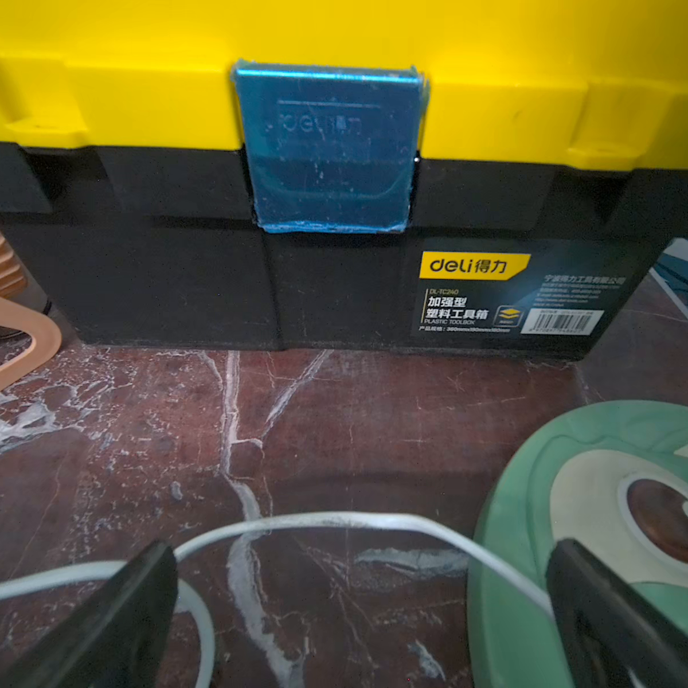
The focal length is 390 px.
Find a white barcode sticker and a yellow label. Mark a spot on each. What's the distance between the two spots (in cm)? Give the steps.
White barcode sticker: at (548, 321), depth ≈ 22.4 cm
Yellow label: at (441, 264), depth ≈ 19.5 cm
Gap in the image plane ≈ 7.3 cm
Depth gap = 22.4 − 19.5 = 2.9 cm
Total distance = √(gap in the image plane² + depth gap²) = √(7.3² + 2.9²) = 7.9 cm
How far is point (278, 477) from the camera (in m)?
0.200
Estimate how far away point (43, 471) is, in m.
0.198
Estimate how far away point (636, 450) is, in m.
0.189
